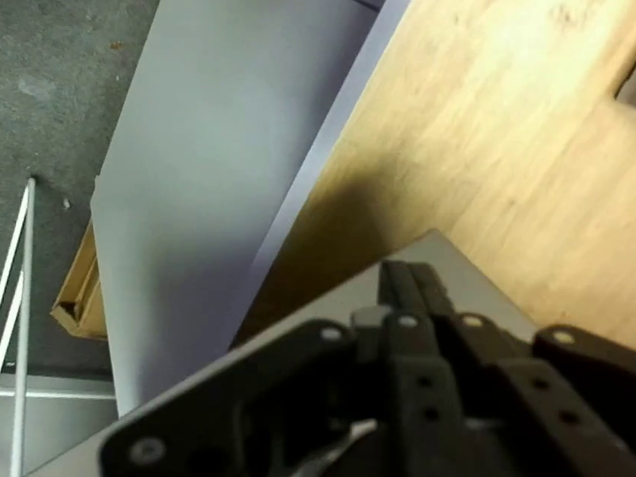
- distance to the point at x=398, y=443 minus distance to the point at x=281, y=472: -3 cm
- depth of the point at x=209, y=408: 10 cm
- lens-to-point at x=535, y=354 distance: 13 cm
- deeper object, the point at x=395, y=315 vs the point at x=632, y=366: The point at x=395, y=315
